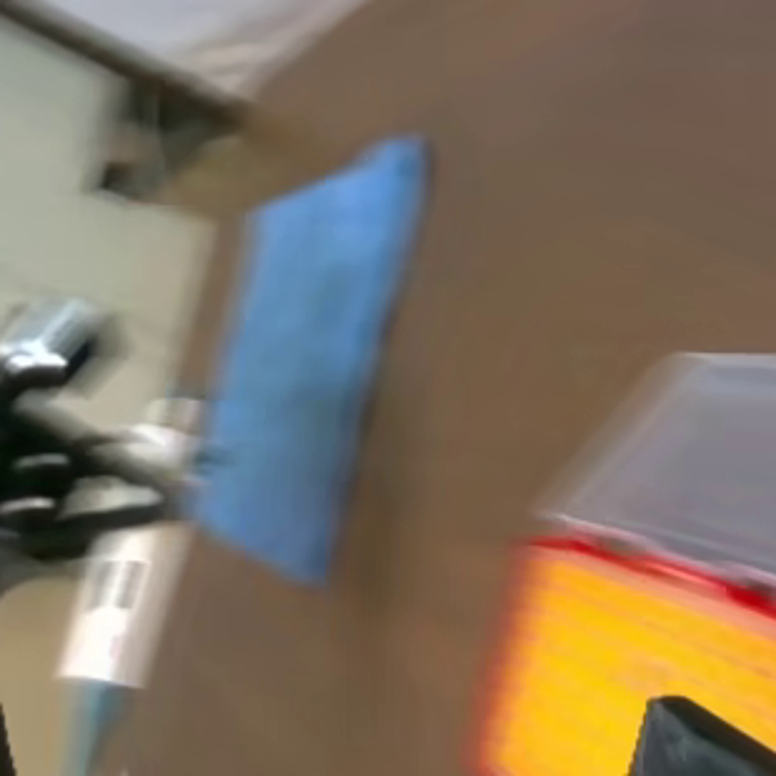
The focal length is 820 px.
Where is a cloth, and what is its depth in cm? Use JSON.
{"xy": [314, 351], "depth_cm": 64.0}
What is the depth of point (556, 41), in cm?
45.2
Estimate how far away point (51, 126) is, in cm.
171.5
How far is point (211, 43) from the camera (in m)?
0.907
